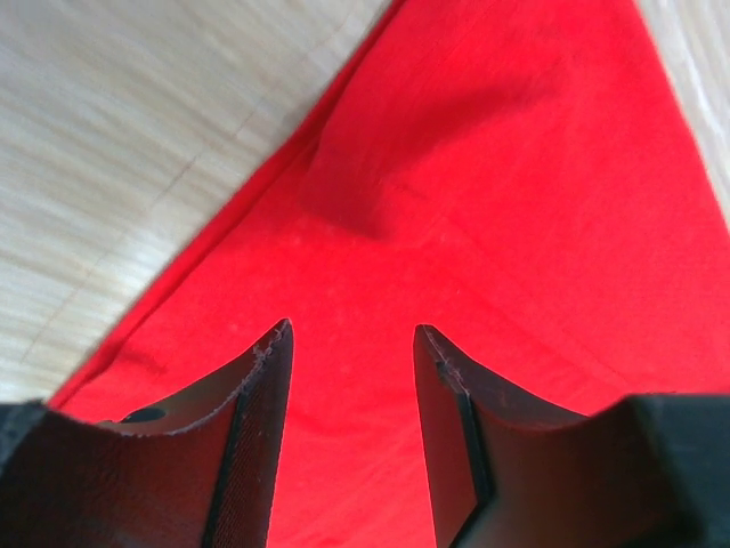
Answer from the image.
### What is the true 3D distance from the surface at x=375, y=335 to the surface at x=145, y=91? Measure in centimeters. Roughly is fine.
14 centimeters

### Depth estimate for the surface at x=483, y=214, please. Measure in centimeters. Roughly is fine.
21 centimeters

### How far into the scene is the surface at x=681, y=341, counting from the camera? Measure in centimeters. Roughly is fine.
35 centimeters

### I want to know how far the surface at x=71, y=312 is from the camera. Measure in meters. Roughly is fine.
0.16 meters

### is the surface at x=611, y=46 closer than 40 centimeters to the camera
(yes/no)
Yes

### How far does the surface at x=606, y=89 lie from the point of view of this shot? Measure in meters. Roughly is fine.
0.19 meters

